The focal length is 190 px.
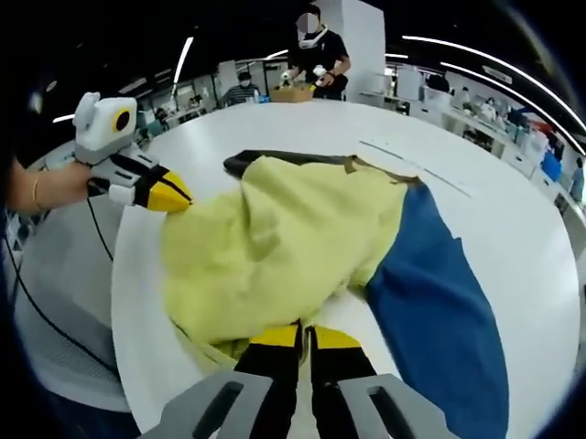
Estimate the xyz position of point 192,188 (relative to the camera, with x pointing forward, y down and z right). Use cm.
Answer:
(31.3, -8.8, -20.4)

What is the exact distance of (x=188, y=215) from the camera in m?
0.179

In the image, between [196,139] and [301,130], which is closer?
[301,130]

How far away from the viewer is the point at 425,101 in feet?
4.810

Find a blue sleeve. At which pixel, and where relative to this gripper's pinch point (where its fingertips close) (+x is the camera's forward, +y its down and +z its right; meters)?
(439, 302), offset (0.005, 0.003, 0.110)

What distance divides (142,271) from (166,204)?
103 mm

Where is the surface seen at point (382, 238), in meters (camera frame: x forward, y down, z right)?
(0.184, 0.002, 0.080)

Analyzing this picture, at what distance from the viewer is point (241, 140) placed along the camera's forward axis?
48.5cm

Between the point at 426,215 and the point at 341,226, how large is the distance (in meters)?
0.138

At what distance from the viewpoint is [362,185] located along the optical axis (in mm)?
213

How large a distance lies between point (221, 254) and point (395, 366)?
175 mm

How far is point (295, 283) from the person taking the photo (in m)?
0.117

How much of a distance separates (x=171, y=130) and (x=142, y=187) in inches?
56.34

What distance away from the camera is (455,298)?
13.1 cm

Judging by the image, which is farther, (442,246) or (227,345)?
(442,246)

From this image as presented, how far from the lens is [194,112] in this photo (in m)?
3.842

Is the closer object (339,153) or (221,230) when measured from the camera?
(221,230)

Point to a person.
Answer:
(316, 49)

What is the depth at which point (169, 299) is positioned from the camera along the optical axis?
0.136 meters
